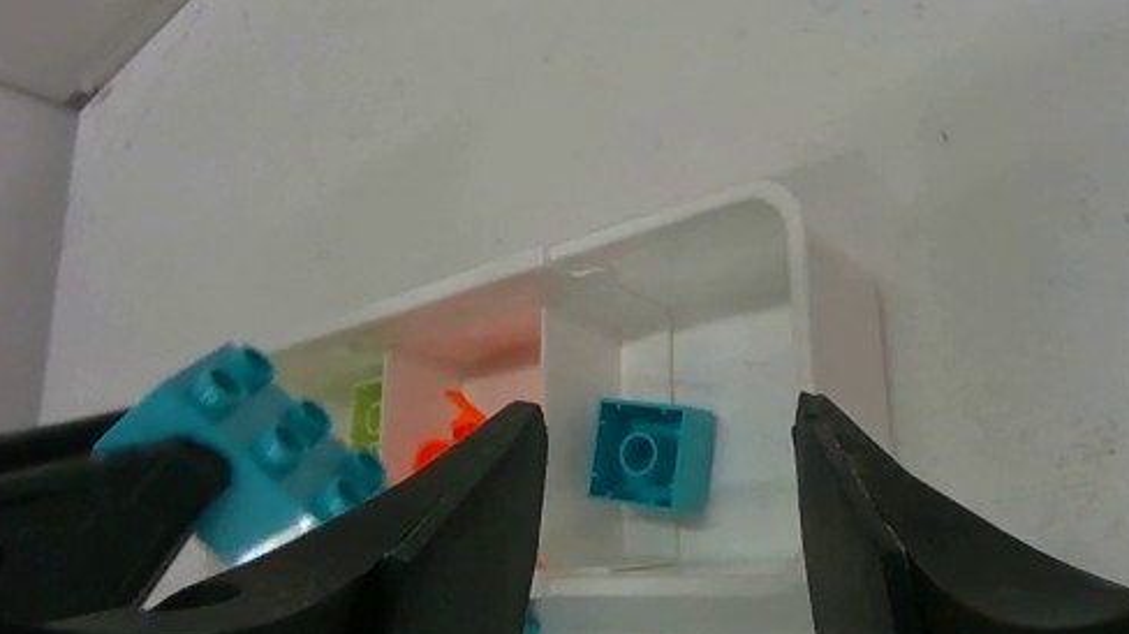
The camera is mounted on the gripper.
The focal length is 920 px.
The width across the cyan-blue lego at (653, 445) works out to 37 mm.
